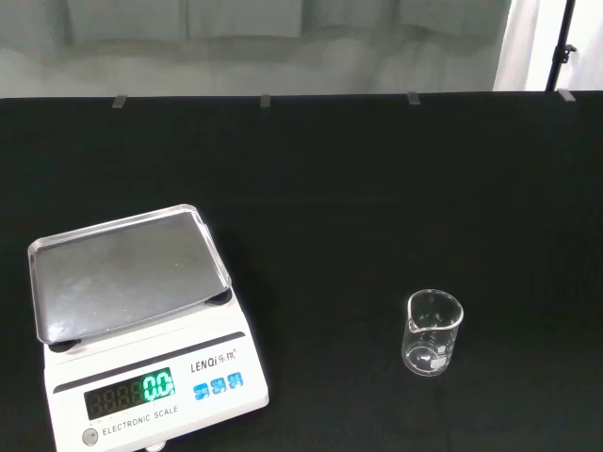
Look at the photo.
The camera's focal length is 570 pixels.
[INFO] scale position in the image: [137, 320]
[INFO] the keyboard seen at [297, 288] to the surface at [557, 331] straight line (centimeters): not in this picture
